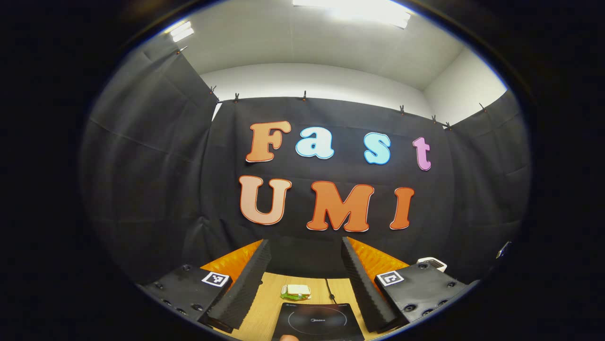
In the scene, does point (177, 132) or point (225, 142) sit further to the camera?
point (225, 142)

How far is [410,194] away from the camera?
0.736 metres

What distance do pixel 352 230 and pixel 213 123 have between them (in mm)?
1214

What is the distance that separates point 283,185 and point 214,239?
58.2cm

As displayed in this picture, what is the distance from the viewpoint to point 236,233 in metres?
0.774

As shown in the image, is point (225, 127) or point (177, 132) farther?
point (225, 127)

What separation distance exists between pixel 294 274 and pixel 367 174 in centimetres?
80.5

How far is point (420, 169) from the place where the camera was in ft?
2.550

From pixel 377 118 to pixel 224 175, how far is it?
3.478 feet

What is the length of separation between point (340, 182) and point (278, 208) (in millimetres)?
364

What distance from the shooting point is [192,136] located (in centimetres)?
75.8

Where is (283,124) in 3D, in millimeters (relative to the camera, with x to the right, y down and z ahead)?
(-108, -340, 901)

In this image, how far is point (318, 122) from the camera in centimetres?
88.5

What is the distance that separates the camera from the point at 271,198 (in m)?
0.796

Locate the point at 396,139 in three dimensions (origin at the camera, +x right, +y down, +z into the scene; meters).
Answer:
(0.614, -0.237, 0.808)

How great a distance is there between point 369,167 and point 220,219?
3.105ft

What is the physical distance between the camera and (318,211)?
2.466ft

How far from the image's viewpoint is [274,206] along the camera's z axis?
0.780m

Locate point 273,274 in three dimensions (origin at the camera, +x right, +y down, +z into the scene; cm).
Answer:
(-16.5, 70.4, 70.8)

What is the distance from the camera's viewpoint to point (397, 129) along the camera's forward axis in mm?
822
